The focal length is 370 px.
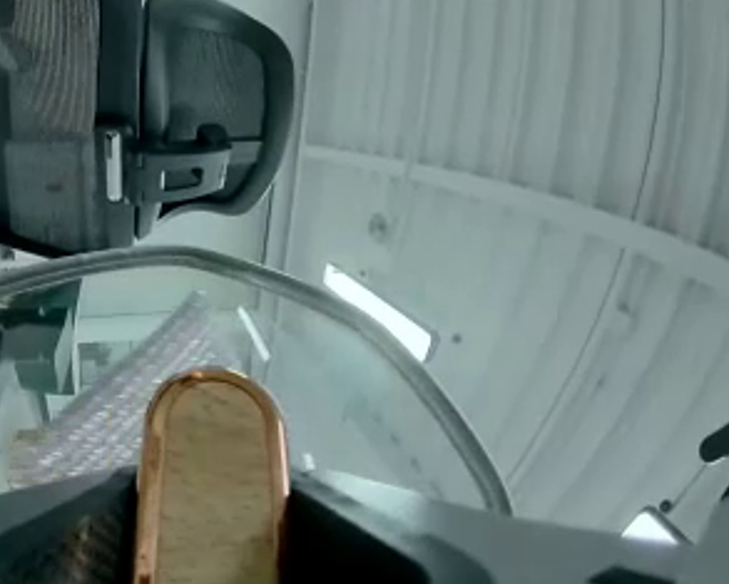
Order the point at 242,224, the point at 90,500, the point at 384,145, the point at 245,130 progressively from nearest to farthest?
the point at 90,500
the point at 245,130
the point at 384,145
the point at 242,224

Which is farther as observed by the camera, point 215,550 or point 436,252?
point 436,252

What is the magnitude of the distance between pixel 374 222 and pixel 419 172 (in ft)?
1.333

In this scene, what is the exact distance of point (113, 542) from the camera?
0.063 m

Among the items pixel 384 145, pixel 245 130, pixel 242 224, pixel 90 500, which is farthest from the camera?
pixel 242 224

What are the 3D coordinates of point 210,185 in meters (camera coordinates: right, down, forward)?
(-0.165, -0.122, 0.386)

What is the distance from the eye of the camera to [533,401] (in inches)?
78.47

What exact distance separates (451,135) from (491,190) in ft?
1.762

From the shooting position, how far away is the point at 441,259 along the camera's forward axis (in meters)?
2.432

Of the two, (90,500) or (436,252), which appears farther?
(436,252)

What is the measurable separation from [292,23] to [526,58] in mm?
2183

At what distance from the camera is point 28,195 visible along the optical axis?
1.116 ft

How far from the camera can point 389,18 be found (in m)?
2.553

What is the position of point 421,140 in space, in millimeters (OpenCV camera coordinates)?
(409, -972, 2477)

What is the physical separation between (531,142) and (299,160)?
2.274 m

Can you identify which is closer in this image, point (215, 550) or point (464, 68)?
point (215, 550)

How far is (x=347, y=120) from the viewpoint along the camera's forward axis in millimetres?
3068

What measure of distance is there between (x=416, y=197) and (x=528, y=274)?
89.3 centimetres

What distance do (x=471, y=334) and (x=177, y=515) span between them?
232.9cm

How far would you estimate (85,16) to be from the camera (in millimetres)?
217

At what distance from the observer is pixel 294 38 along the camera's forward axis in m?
3.040

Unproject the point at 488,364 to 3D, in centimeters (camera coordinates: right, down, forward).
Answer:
(70.4, 39.4, 220.8)

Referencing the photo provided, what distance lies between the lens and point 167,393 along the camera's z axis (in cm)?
8.4
